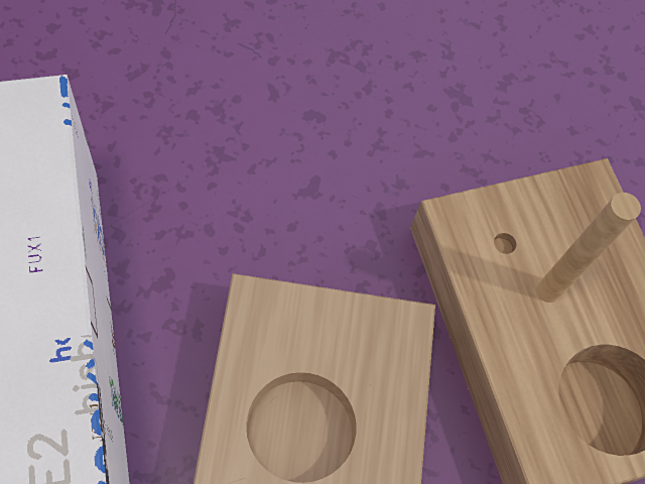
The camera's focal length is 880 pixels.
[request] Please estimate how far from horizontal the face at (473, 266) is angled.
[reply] 0°
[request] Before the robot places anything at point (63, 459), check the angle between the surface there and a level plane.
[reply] 0°
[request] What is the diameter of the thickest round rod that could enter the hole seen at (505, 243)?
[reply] 0.3 inches
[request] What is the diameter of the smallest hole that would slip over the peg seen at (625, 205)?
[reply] 0.3 inches
